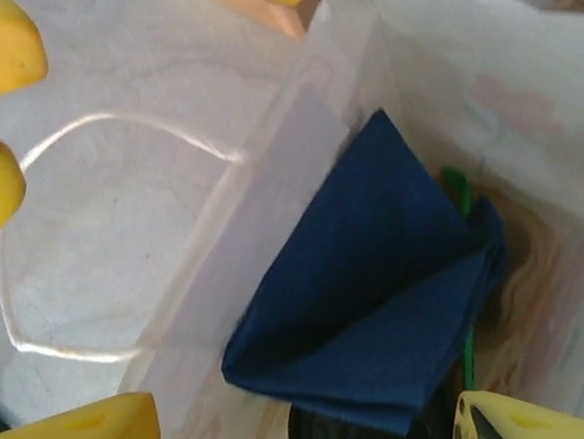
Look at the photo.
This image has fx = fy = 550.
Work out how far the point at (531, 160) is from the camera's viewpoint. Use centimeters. 25.1 centimeters
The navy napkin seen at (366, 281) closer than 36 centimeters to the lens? yes
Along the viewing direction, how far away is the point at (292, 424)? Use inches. 11.3 inches
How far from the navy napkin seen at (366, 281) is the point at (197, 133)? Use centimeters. 26.5 centimeters
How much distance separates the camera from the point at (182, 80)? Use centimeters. 49.1 centimeters
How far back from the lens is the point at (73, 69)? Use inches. 20.6 inches
